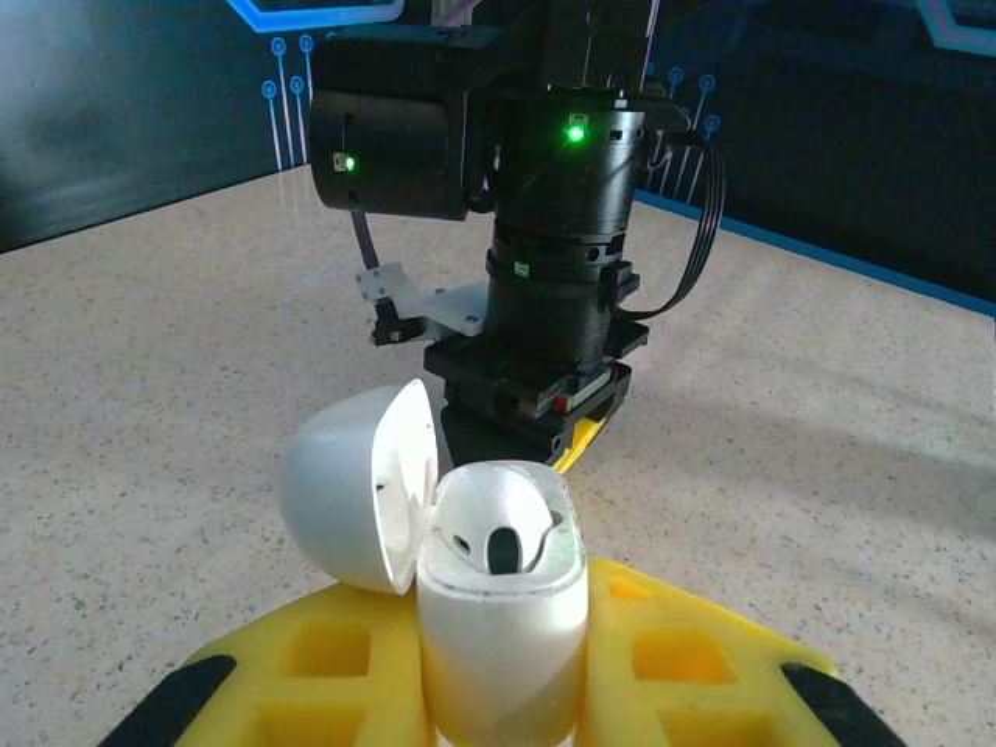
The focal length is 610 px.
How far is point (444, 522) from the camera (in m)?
0.076
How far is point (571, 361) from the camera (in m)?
0.265
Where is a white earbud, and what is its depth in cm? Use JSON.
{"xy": [492, 512], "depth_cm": 7.2}
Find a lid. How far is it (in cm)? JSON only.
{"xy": [361, 467], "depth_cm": 6.8}
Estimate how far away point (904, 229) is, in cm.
62.4
